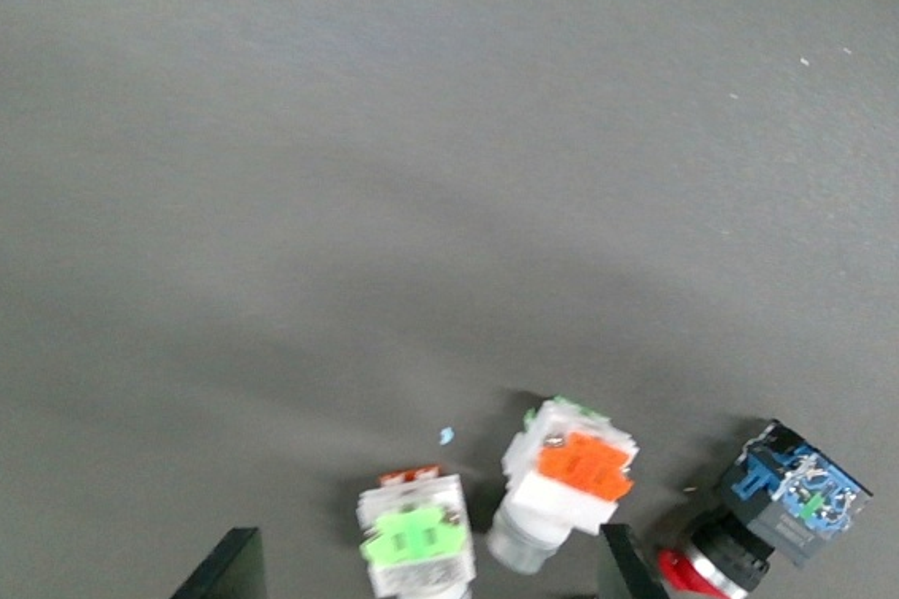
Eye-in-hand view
If the green-faced button seen at <416, 545> were shoved straight away from the orange-red-faced button seen at <571, 475>, which way would it slide in the camera's view, right or left?
A. left
B. right
Answer: A
Would moving the green-faced button seen at <416, 545> a bit to the right, as the camera sees it, bring it sideways closer to the orange-red-faced button seen at <571, 475>?
A. no
B. yes
Answer: B
